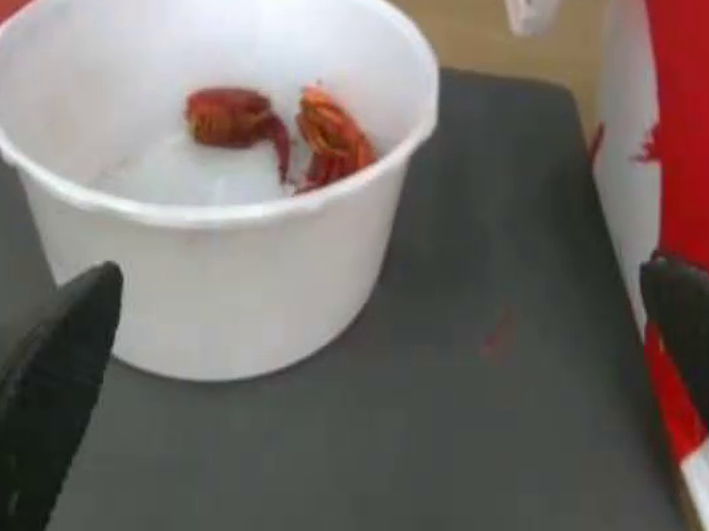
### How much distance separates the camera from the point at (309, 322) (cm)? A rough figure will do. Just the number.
31

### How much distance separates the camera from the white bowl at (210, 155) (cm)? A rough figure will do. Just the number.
44

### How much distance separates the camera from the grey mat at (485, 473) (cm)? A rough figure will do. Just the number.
30

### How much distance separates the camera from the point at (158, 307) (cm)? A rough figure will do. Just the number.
28

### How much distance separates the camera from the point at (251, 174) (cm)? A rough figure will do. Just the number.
43

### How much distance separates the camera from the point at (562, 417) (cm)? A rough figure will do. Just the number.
32

